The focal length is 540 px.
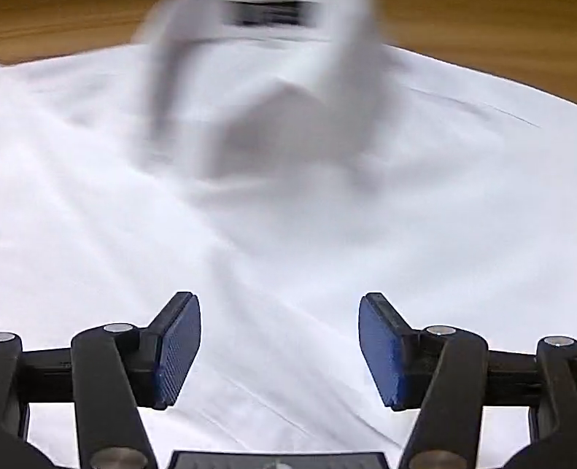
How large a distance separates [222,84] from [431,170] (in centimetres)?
14.4

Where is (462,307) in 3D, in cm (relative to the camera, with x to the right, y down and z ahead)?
(7.8, 3.4, 23.5)

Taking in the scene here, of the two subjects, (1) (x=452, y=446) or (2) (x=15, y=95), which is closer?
(1) (x=452, y=446)

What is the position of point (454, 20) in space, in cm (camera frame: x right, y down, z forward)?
(11.4, -14.5, 33.7)

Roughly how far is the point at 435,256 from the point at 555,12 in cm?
21.8

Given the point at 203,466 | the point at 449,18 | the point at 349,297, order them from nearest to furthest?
the point at 203,466, the point at 349,297, the point at 449,18

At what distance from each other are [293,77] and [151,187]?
101 millimetres

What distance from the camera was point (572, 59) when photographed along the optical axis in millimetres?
306

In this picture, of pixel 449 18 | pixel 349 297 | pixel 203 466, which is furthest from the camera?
pixel 449 18

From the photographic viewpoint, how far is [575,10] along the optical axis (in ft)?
1.05

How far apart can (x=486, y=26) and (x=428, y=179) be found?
146mm

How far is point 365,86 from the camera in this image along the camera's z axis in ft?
0.96

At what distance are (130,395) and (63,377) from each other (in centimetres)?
2.1

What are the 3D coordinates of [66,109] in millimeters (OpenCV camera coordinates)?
(-160, -87, 358)

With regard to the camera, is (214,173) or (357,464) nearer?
(357,464)

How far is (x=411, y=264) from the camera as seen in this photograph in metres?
0.24

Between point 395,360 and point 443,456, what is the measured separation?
42 millimetres

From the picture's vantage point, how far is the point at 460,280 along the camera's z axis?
0.24 metres

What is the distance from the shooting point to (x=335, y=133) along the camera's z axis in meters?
0.28

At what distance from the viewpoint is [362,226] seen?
0.835 feet

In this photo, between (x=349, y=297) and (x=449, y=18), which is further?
(x=449, y=18)

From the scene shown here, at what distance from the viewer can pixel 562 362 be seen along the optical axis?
0.08 meters

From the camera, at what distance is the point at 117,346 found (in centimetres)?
9.5
